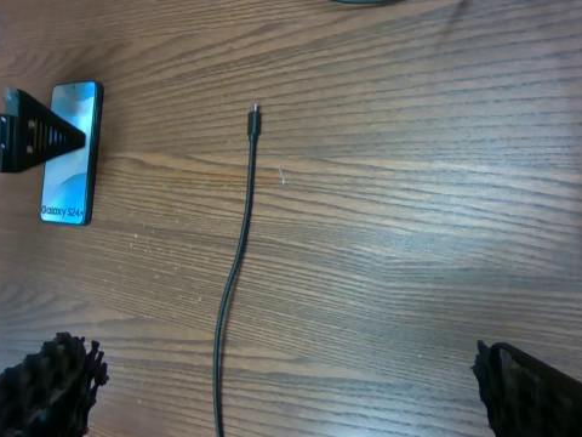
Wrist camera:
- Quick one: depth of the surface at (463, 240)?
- 0.275 m
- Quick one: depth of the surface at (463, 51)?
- 0.281 m
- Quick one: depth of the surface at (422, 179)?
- 0.288 m
